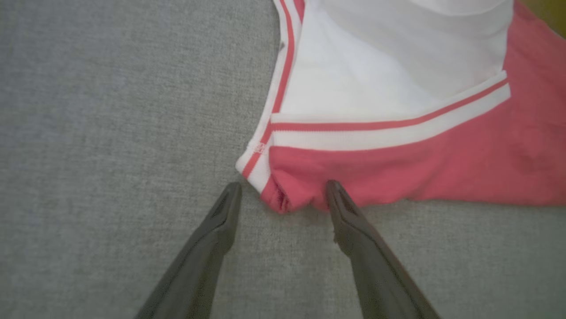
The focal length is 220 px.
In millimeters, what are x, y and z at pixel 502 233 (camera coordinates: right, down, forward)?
(148, 44, 137)

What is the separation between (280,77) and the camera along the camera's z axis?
0.375ft

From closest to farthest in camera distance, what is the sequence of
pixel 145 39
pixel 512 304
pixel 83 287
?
1. pixel 83 287
2. pixel 145 39
3. pixel 512 304

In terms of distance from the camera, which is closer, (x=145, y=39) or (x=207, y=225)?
(x=207, y=225)

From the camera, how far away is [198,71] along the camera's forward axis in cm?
10.5

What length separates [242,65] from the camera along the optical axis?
11.2 cm

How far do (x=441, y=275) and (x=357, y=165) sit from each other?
8.4cm

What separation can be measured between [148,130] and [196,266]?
0.063 meters

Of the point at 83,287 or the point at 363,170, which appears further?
the point at 363,170

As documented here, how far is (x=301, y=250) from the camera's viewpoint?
101 millimetres

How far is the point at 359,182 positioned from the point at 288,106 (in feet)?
0.176

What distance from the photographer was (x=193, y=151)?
9.6cm

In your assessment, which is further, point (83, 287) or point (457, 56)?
point (457, 56)

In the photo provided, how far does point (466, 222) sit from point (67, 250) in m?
0.203

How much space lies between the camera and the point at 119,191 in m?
0.086

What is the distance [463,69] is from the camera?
144mm

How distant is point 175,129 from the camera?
0.096 m

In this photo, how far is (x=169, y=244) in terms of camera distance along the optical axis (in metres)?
0.087

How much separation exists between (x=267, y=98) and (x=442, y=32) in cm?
14.2

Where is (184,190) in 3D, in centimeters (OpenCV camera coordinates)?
(-4.2, 0.9, 9.2)

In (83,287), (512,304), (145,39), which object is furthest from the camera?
(512,304)

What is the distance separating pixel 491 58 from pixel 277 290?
21.7 centimetres

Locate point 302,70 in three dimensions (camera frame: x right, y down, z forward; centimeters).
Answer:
(1.1, -5.3, 11.6)
